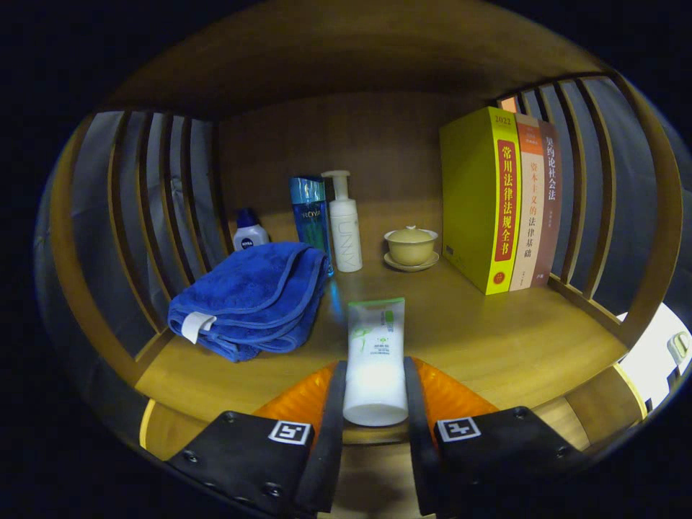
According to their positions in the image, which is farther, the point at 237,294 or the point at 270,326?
the point at 237,294

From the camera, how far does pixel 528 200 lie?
219mm

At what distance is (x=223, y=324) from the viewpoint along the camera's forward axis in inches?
8.16

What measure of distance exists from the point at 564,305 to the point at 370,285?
289mm

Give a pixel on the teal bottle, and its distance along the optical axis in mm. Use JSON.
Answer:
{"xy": [311, 216], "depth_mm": 350}

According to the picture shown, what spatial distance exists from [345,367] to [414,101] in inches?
18.20

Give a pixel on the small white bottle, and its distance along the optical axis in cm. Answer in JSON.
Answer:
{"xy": [249, 231], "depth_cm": 39.1}

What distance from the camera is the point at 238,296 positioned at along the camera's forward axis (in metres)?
0.227

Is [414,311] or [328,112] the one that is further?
[328,112]

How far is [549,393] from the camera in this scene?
0.104 m

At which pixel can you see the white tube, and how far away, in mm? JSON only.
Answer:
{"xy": [377, 360], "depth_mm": 119}

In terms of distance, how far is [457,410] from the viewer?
0.223 ft

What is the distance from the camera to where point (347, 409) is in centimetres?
9.6

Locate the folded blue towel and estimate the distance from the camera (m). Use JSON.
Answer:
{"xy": [250, 297], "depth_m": 0.227}

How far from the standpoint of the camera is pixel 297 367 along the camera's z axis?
0.649 ft

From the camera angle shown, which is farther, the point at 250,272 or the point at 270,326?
the point at 250,272

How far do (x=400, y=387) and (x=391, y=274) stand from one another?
0.931 ft

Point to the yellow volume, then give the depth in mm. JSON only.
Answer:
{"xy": [481, 199], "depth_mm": 258}

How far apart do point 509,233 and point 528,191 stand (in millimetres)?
68

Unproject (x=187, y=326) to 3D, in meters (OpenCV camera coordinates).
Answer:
(-0.175, 0.079, 0.203)

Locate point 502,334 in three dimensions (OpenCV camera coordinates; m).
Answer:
(0.160, 0.090, 0.195)

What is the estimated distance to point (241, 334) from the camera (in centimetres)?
20.0
